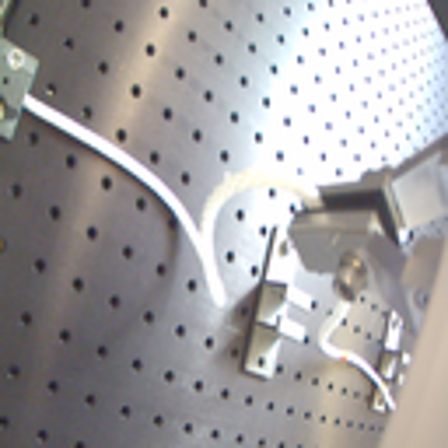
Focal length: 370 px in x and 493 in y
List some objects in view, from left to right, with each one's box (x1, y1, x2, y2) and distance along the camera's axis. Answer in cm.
1. metal bracket: [0, 38, 38, 140], 17.1 cm
2. white cable: [24, 94, 224, 304], 19.2 cm
3. metal bracket: [245, 231, 312, 378], 28.2 cm
4. metal bracket: [371, 312, 410, 413], 39.2 cm

